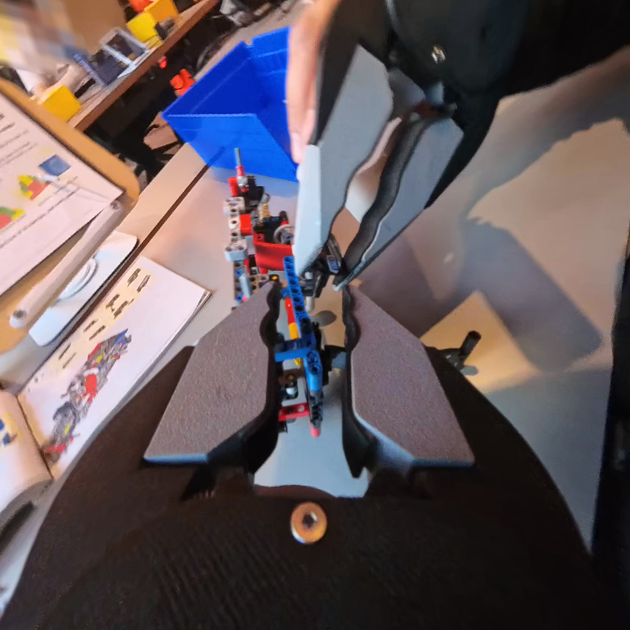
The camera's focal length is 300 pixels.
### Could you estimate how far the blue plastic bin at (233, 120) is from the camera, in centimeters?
~36cm.

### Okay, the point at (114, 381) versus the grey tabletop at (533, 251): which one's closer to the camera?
The grey tabletop at (533, 251).

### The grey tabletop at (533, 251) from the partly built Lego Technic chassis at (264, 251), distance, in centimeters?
~21cm.

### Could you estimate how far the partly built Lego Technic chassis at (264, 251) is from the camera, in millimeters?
~187mm.

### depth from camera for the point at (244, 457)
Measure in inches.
~3in.

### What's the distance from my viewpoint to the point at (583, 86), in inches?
~12in.

